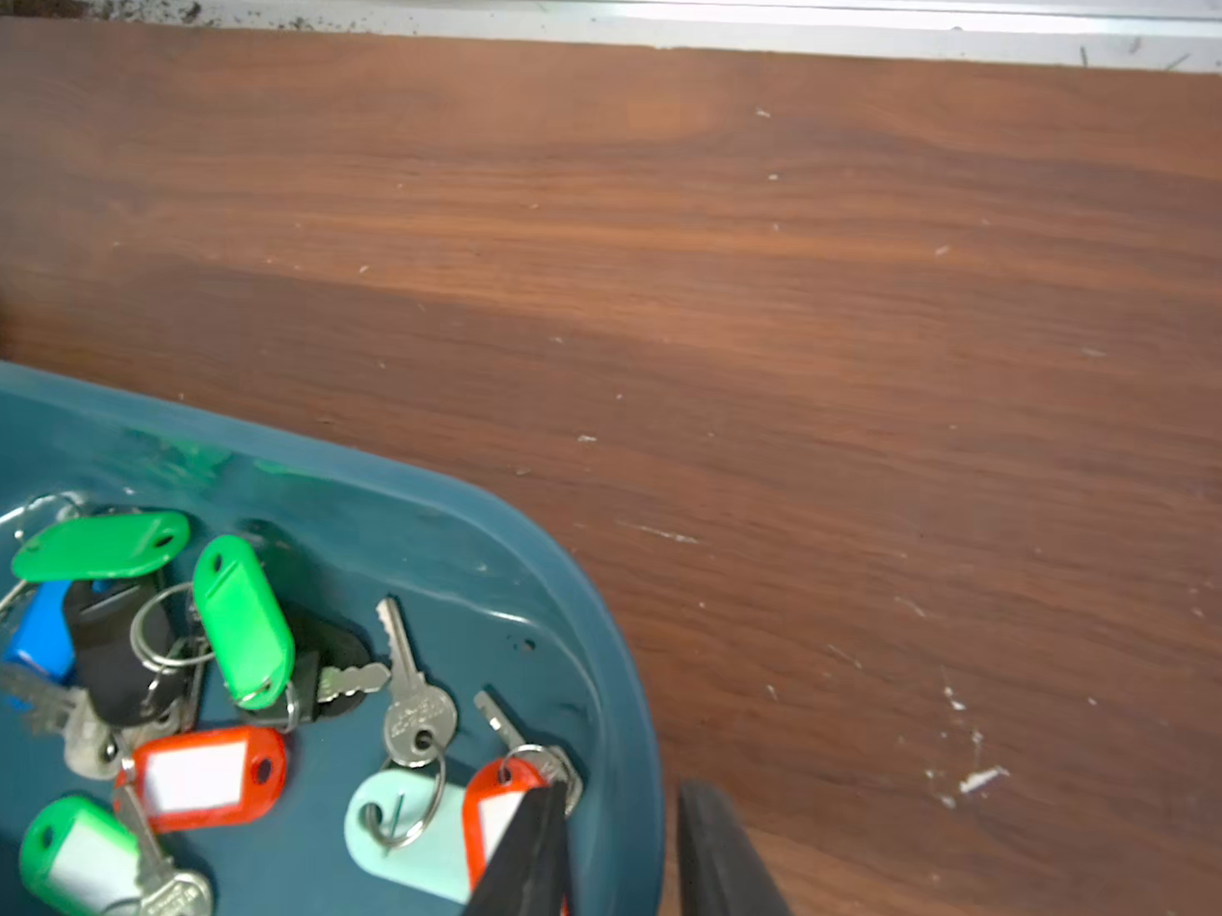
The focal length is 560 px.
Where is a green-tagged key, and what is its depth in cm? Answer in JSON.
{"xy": [242, 616], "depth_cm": 15.0}
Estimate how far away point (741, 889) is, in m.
0.07
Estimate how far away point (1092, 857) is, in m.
0.12
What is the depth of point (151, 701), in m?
0.16
